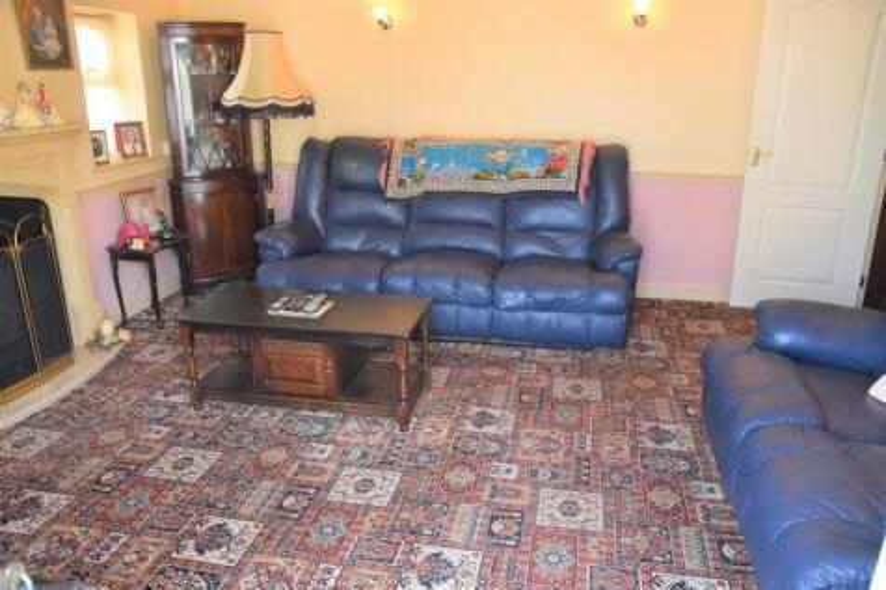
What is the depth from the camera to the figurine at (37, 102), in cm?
310.2
